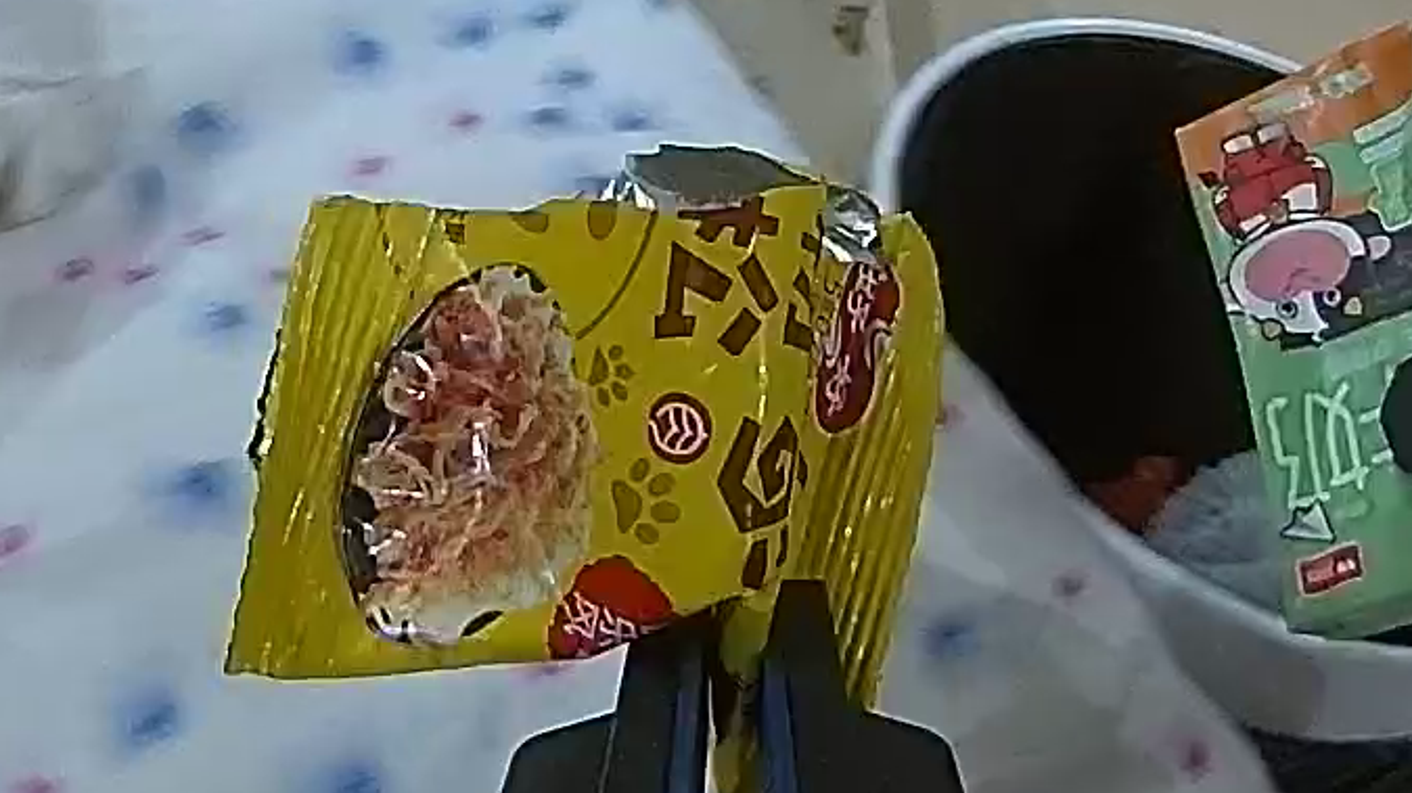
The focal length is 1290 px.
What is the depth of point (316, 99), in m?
0.230
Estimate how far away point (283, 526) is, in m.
0.101
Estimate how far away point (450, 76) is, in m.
0.242
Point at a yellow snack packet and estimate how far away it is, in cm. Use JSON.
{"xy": [584, 423], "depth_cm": 10.4}
